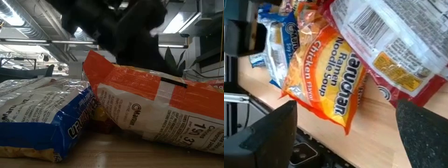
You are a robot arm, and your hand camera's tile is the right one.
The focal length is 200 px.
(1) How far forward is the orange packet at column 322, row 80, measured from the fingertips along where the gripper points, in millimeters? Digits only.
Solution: 112
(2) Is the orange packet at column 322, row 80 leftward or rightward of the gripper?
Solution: left
